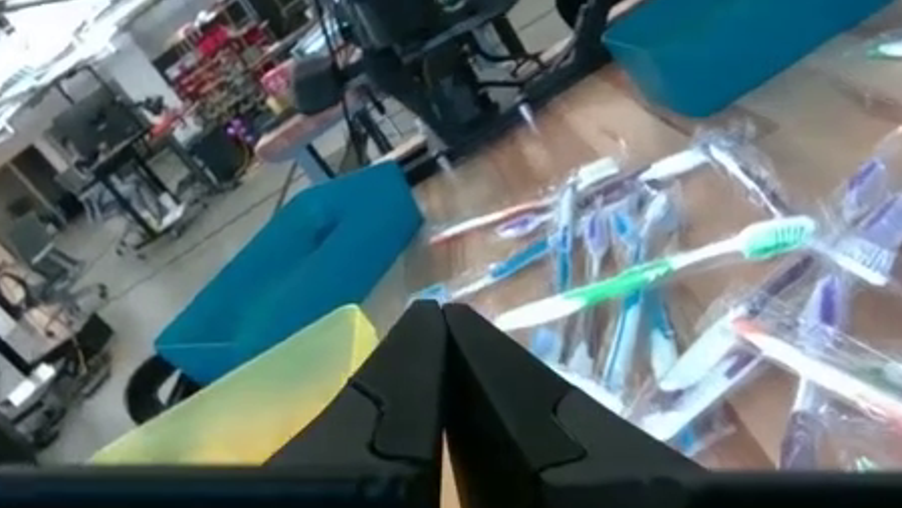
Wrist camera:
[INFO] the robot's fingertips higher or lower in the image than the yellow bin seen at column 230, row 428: Higher.
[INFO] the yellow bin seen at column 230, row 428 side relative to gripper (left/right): Left.
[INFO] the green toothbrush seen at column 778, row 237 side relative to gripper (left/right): Right.
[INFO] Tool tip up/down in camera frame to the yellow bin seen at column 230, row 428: Down.
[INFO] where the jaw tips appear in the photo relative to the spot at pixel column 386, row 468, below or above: Above.
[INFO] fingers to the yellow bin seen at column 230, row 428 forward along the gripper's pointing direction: 31 cm.
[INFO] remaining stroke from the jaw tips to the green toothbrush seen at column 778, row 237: 20 cm.
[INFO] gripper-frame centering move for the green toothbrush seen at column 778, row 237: Right: 18 cm, down: 6 cm.
